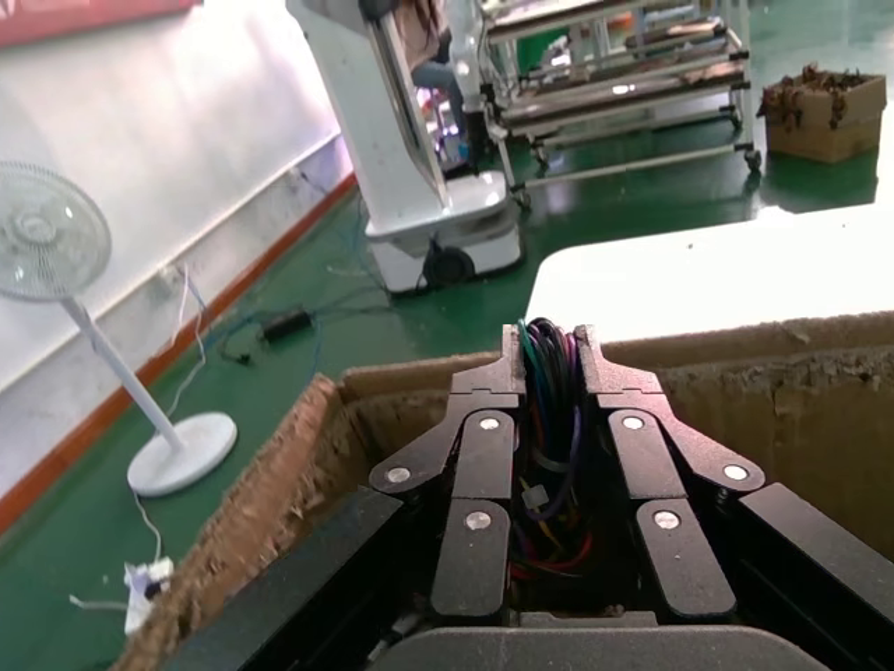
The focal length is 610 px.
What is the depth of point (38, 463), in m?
2.12
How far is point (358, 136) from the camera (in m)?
2.24
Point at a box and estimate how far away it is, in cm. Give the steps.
Location: (822, 122)
Edge pixels: (761, 106), (880, 122)
Apparent size = √((880 − 761)² + (122 − 106)²) = 120 px
Real size ≈ 49.1 cm
Depth = focal length × real size / apparent size = 610 × 49.1 / 120 = 249.6 cm
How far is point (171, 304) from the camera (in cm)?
275.4
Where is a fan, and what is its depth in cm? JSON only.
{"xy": [23, 238], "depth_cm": 148.5}
